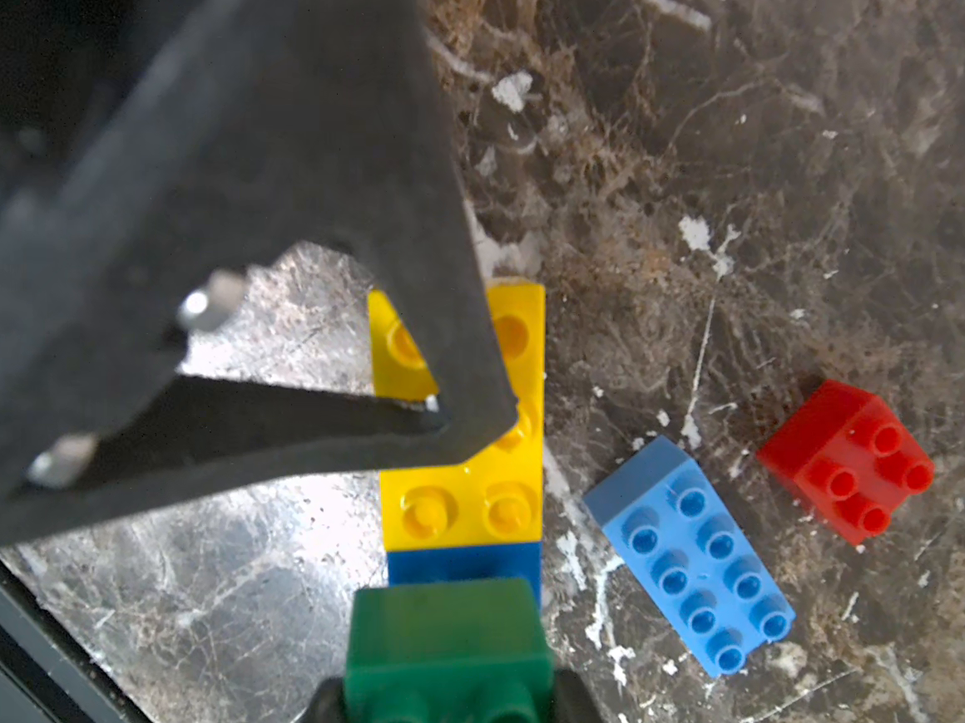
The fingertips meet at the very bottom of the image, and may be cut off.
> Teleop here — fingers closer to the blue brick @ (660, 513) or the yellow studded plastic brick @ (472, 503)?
The yellow studded plastic brick
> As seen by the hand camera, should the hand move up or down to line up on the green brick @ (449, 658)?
Up
